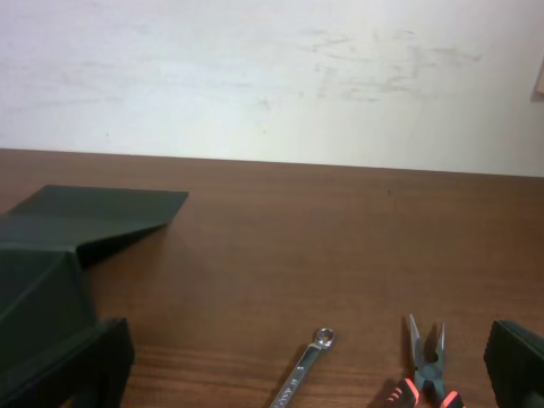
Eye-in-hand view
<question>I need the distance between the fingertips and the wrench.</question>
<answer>230 millimetres</answer>
